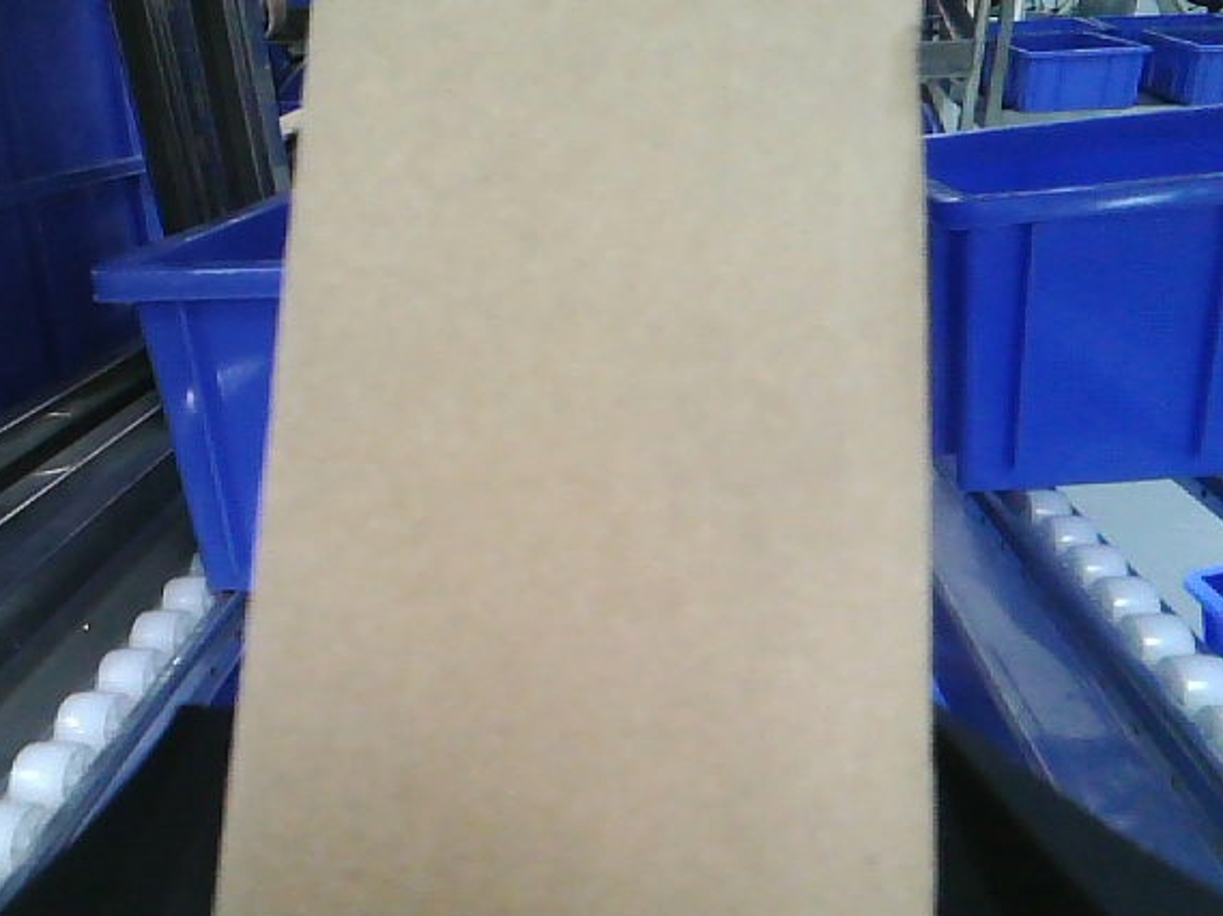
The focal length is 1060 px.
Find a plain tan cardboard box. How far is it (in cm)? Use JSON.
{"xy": [594, 495], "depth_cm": 7.9}
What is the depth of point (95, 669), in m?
0.507
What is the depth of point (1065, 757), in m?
0.381
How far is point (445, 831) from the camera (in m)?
0.079
